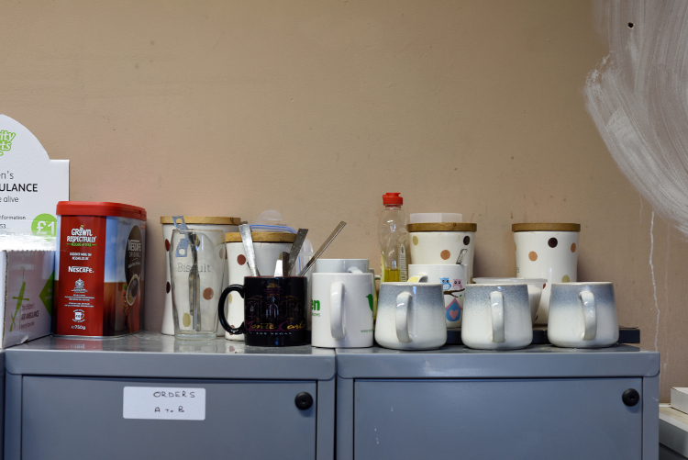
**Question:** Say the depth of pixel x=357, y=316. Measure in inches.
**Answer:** About 38.0 inches

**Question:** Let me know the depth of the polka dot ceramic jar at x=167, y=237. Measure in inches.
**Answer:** About 43.9 inches

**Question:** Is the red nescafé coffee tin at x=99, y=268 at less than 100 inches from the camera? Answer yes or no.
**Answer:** Yes

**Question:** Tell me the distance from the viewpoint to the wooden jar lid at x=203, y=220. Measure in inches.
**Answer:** About 43.1 inches

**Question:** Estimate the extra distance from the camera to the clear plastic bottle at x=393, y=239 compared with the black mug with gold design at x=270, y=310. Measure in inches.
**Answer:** About 6.6 inches

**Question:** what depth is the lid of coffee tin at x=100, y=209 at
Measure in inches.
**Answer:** About 41.7 inches

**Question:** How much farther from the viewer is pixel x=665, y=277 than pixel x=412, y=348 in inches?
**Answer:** About 9.9 inches

